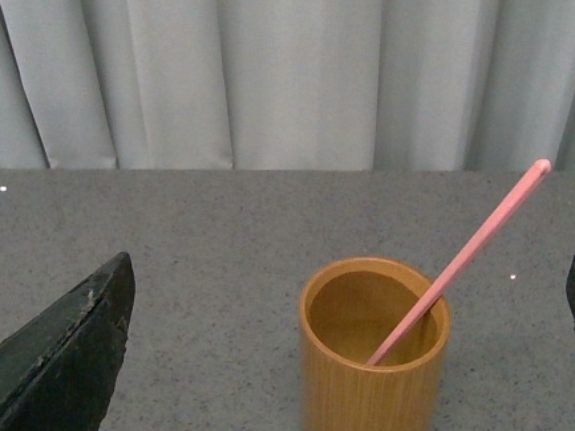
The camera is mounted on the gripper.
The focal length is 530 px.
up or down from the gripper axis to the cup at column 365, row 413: Down.
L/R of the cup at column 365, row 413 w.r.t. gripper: Right.
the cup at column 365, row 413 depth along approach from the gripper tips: 8.8 cm.
